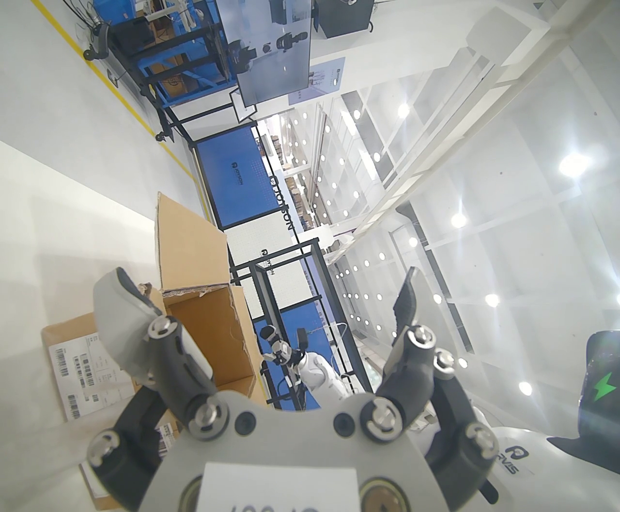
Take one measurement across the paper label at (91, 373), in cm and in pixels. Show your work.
Real size ~ 8.6 cm
Endpoints: (80, 336), (102, 408)
Size in pixels = sqrt((102 - 80)**2 + (408 - 336)**2) = 75 px
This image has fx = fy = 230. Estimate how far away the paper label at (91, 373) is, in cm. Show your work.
Depth = focal length * real size / size in pixels = 230 * 8.6 / 75 = 26.4 cm
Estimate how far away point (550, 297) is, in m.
3.485
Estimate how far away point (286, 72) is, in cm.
243.1
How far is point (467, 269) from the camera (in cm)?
447.3
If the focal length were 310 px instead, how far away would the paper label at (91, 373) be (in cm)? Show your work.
Depth = focal length * real size / size in pixels = 310 * 8.6 / 75 = 35.5 cm
